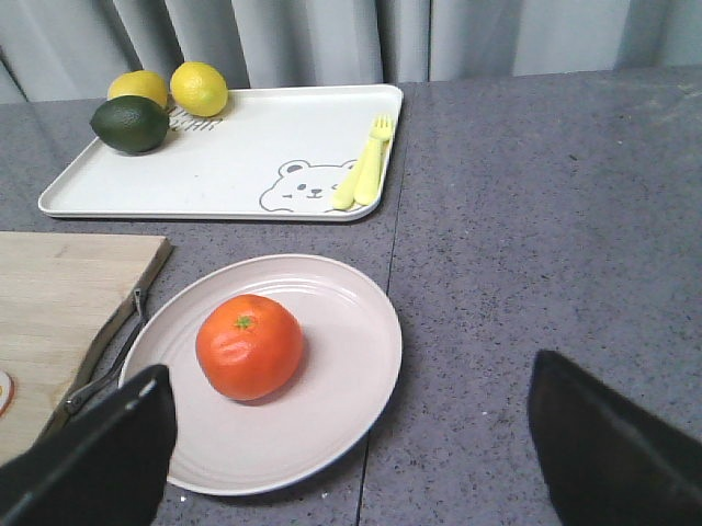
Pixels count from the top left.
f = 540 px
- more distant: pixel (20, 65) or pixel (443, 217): Pixel (20, 65).
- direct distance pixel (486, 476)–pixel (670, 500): 27 centimeters.
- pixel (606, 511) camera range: 9 centimeters.
